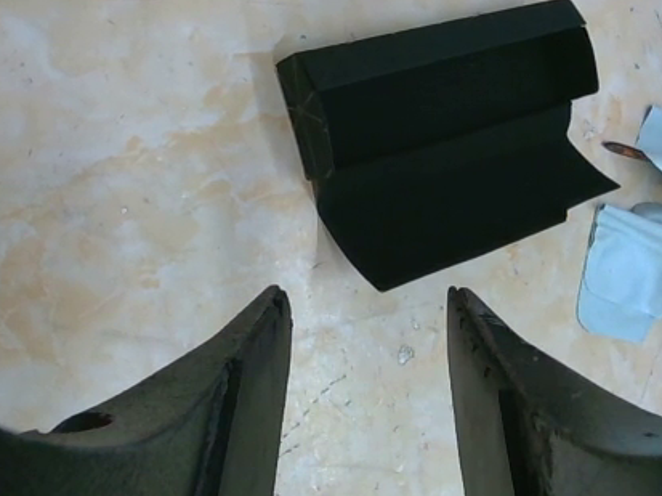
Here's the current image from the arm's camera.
1. Does pixel (347, 20) sit beyond the 60 centimetres mark from the camera?
No.
2. What's the range from the camera to pixel (297, 280)? Spell it out.
Twenty-seven centimetres.
3. Depth of pixel (257, 353) from the viewer? Spell it out.
Eleven centimetres.
